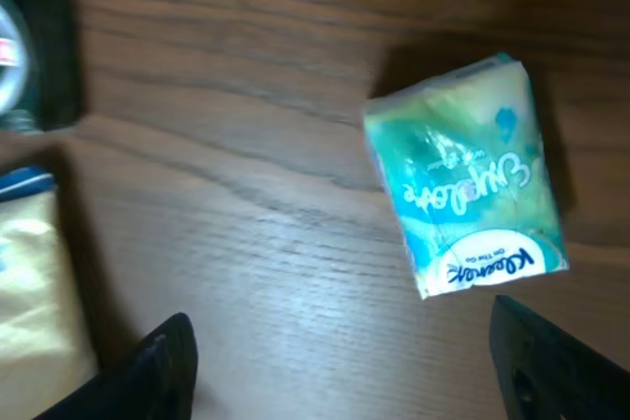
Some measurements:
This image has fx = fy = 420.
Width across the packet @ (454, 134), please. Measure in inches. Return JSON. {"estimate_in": 2.0}
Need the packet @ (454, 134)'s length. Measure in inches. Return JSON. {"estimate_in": 2.9}
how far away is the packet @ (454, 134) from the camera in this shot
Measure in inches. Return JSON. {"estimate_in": 5.1}
